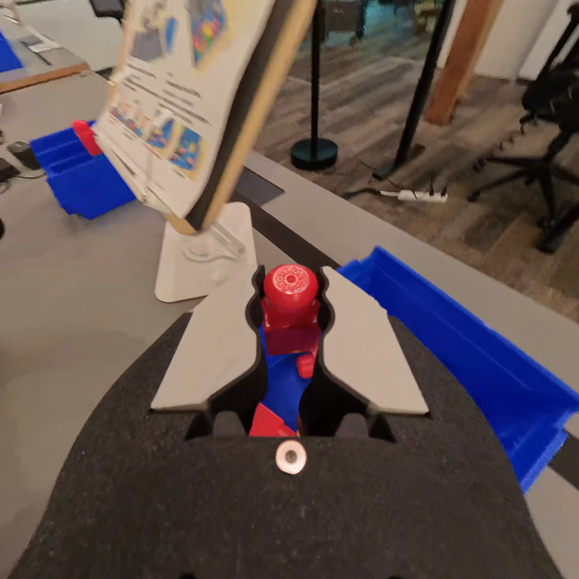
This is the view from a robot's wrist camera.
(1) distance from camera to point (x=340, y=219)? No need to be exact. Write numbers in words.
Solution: forty-seven centimetres
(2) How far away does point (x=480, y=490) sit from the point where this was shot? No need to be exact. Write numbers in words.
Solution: five centimetres
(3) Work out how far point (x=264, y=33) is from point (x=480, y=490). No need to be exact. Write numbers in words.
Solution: twenty-six centimetres
